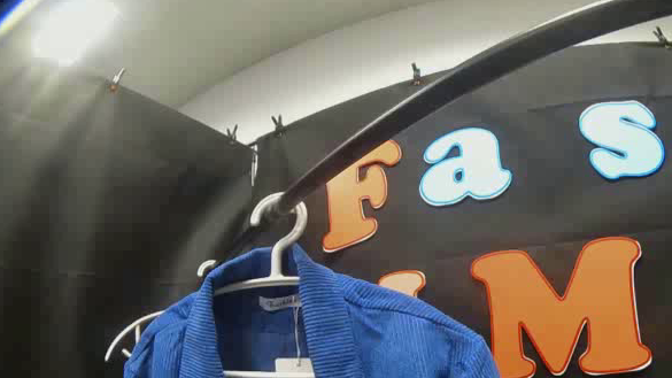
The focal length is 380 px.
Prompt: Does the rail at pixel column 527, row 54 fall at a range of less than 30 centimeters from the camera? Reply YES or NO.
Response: YES

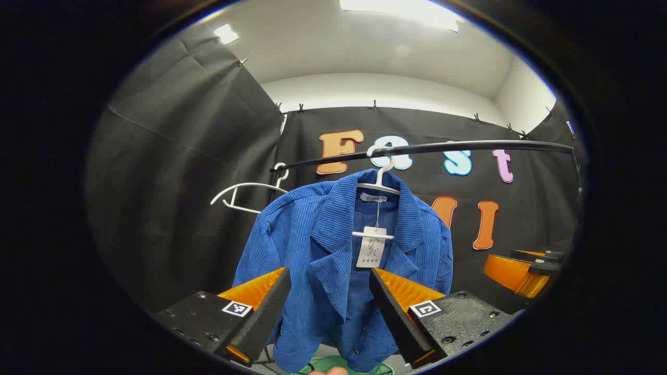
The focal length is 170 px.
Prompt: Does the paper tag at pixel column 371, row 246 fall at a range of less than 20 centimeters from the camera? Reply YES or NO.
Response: NO

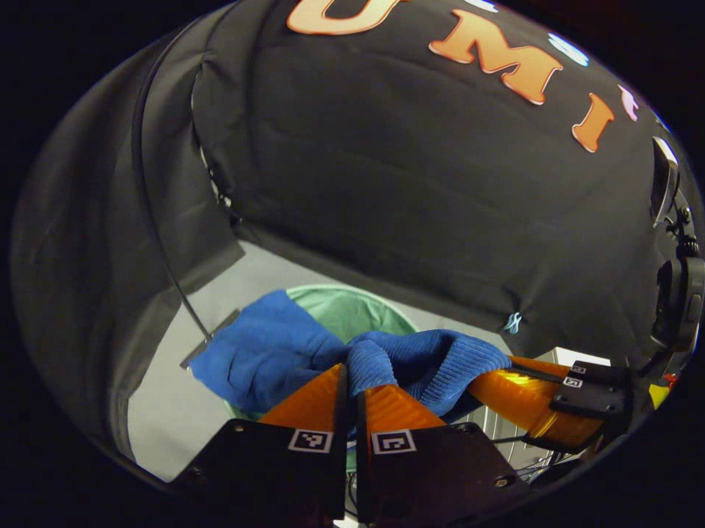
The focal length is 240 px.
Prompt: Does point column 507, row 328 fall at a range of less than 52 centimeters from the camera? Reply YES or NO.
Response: NO

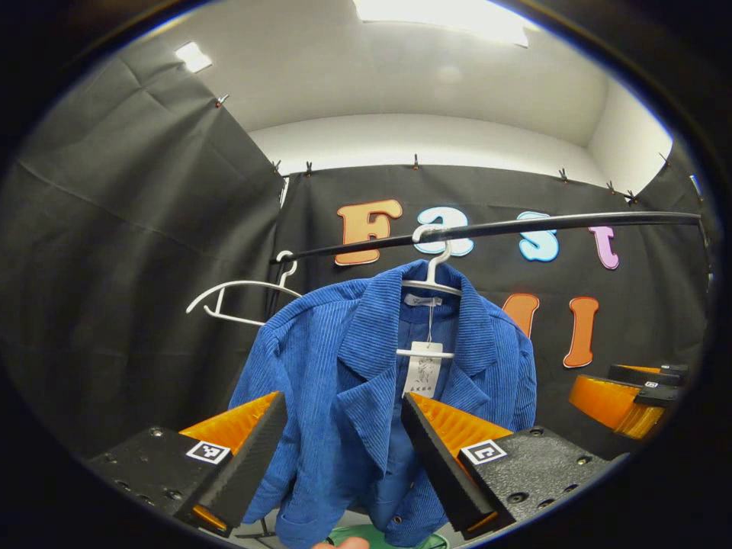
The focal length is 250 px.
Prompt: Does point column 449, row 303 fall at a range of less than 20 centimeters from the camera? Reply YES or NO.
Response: NO

